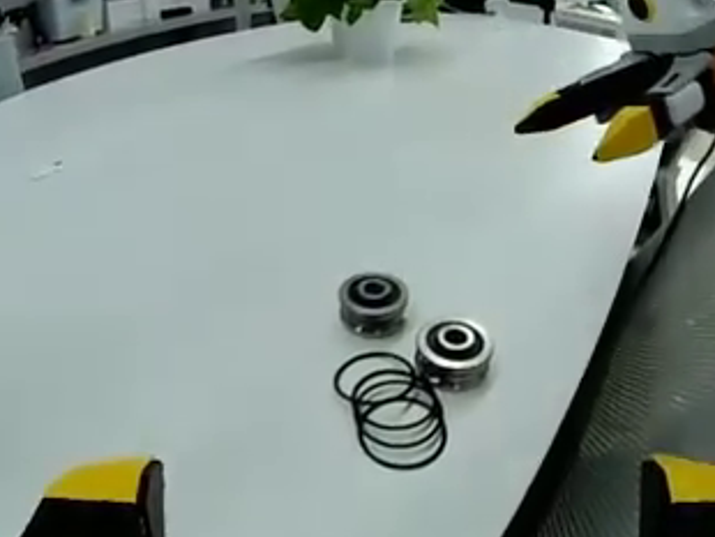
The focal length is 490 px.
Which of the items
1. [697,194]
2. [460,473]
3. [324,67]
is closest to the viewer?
[460,473]

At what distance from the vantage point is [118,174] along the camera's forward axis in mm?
484

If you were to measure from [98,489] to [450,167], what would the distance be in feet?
1.495

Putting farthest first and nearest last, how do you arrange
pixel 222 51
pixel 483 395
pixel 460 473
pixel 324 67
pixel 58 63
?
pixel 58 63, pixel 222 51, pixel 324 67, pixel 483 395, pixel 460 473

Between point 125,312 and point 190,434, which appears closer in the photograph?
point 190,434

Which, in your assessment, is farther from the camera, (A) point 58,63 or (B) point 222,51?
(A) point 58,63

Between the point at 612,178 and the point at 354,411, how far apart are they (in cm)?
40.5

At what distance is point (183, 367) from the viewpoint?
0.877 feet

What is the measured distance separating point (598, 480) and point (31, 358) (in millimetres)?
341

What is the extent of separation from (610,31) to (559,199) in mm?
3504

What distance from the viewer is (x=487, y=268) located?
0.345 metres

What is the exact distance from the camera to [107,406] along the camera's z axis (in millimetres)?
240

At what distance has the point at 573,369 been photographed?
262 millimetres

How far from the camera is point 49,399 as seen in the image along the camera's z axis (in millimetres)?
240

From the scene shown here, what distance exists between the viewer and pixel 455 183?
1.503ft

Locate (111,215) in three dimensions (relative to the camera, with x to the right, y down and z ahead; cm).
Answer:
(-22.9, -4.6, 41.1)

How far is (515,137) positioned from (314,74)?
0.410m

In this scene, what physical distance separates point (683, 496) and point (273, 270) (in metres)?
0.299

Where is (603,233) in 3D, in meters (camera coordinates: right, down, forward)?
(0.211, -0.029, 0.384)

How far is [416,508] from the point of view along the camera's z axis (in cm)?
19.9

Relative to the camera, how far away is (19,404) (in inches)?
9.22

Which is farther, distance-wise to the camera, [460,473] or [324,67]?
[324,67]

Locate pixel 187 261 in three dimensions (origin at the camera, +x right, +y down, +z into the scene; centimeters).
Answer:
(-12.8, -0.4, 35.3)
